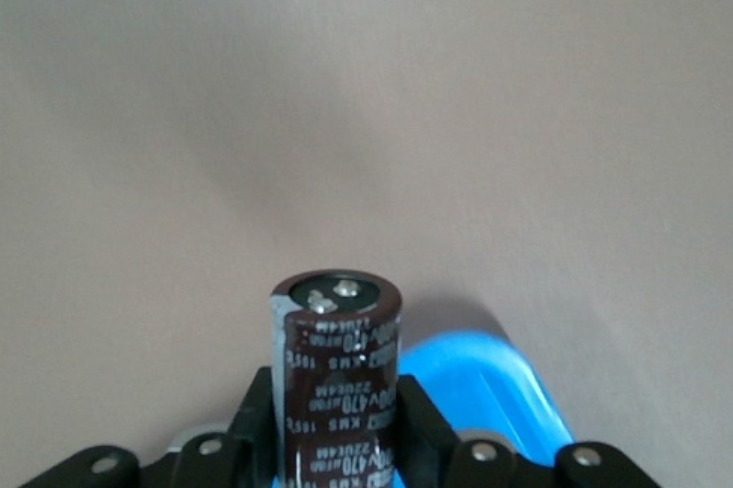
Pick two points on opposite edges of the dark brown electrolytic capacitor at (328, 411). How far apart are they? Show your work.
True size: about 2.7 cm
Opposite edges: (274, 411), (395, 411)
Apparent size = 395 - 274 = 121 px
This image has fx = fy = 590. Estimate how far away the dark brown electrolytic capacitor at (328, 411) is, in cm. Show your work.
Distance from the camera = focal length * true size / apparent size = 590 * 2.7 / 121 = 13.2 cm
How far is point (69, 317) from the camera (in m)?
0.31
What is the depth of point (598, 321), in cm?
29.4
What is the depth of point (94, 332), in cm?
30.8
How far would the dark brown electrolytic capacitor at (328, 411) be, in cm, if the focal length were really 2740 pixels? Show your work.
Distance from the camera = focal length * true size / apparent size = 2740 * 2.7 / 121 = 61.1 cm
